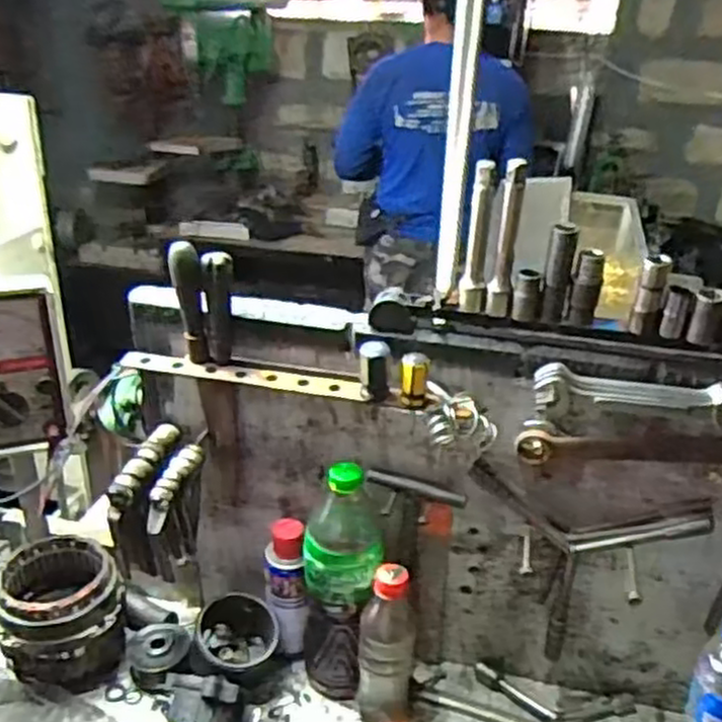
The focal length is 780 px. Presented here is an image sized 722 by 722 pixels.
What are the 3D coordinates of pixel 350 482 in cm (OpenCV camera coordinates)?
(-1.0, 11.2, 71.0)

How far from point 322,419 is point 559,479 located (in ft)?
0.751

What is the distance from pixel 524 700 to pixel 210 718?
1.074ft

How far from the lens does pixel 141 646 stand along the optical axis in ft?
2.645

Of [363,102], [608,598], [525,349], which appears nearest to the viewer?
[525,349]

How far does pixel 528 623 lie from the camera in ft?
2.649

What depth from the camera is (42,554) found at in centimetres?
81.9

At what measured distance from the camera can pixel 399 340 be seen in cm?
68.3

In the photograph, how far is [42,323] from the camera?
751 mm

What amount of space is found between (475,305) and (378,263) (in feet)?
6.209

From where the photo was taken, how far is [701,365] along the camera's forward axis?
2.096 feet

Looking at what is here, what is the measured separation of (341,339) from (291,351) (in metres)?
0.050

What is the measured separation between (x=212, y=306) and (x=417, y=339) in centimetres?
18.7

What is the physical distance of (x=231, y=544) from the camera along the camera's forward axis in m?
0.844

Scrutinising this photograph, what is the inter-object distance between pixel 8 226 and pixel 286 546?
0.789 meters

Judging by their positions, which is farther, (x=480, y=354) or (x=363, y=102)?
(x=363, y=102)

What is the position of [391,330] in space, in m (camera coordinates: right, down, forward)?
(0.026, -0.026, 0.681)

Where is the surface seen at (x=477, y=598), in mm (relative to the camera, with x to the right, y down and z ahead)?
(122, 250, 804)

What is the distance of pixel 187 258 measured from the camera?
2.218ft

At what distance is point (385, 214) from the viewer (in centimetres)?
244.5

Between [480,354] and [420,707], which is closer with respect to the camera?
[480,354]

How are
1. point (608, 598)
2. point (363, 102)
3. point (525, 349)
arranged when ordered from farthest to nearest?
point (363, 102)
point (608, 598)
point (525, 349)

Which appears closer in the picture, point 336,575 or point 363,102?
point 336,575
